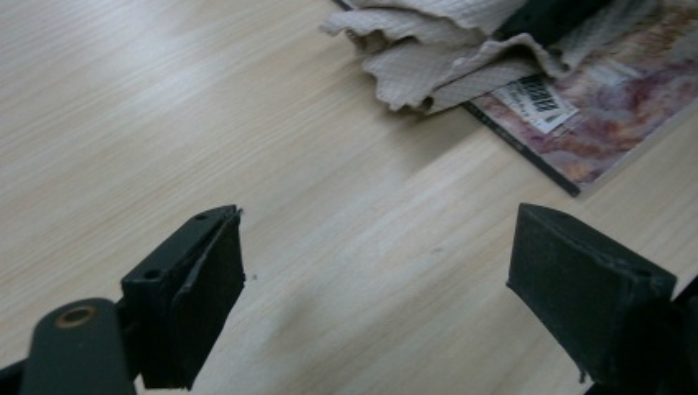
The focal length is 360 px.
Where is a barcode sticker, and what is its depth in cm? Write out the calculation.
Location: (529, 96)
Edges: (514, 82), (563, 121)
Apparent span = √((563 - 514)² + (121 - 82)²) = 63 px
Real span ≈ 2.6 cm
Depth = focal length · real span / apparent span = 360 · 2.6 / 63 = 14.9 cm
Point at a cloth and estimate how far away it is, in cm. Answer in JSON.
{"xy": [437, 61], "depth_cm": 15.3}
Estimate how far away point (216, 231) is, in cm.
8.1
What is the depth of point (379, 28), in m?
0.146
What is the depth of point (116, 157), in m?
0.160
